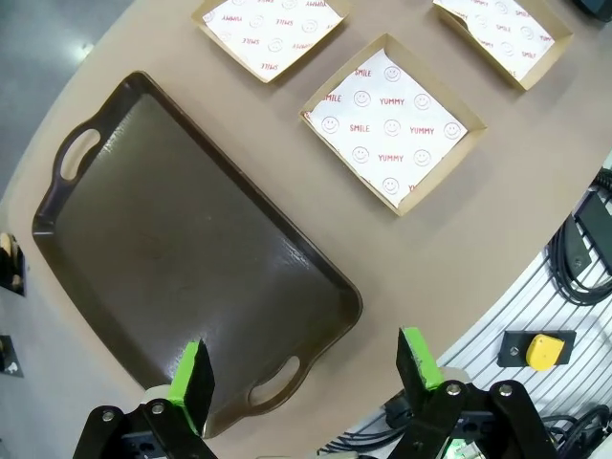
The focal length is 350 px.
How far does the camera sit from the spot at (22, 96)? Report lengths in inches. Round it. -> It's about 49 in away.
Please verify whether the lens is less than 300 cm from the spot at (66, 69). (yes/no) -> yes
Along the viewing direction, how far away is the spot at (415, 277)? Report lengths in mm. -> Depth: 348 mm.
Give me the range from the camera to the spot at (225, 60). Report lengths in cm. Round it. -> Around 36 cm.
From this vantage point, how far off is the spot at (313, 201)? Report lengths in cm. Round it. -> About 36 cm from the camera.
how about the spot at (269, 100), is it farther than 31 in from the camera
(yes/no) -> no
